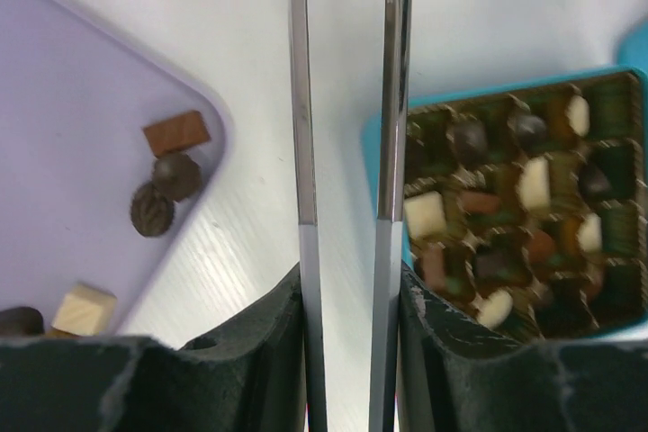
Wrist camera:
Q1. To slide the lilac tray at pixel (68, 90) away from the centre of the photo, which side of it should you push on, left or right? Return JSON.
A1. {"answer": "right"}

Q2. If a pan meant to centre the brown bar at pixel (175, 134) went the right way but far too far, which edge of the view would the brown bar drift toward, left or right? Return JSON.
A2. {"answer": "right"}

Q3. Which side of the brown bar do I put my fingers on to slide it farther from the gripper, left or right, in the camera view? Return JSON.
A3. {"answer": "right"}

